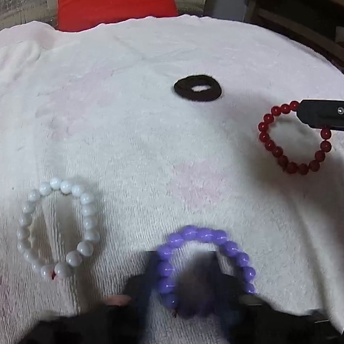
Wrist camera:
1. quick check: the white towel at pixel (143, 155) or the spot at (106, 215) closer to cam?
the spot at (106, 215)
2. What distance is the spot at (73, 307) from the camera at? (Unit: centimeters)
10.0 centimeters
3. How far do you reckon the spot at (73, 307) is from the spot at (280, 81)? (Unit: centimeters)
34.2 centimeters
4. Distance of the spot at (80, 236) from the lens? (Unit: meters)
0.127 meters
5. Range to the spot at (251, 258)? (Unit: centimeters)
12.0 centimeters
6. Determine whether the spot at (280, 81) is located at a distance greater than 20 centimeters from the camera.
yes
